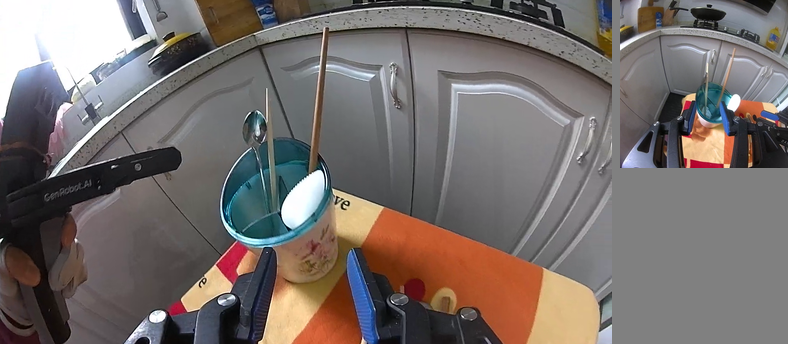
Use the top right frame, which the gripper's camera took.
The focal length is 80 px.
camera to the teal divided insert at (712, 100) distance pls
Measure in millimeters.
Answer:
Approximately 273 mm.
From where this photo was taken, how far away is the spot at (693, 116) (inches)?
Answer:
Approximately 4 in.
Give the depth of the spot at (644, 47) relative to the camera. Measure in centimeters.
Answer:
Approximately 34 cm.
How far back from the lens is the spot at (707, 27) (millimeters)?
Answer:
Approximately 539 mm.
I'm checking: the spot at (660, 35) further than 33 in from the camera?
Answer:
No.
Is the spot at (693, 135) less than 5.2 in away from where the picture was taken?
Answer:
No.
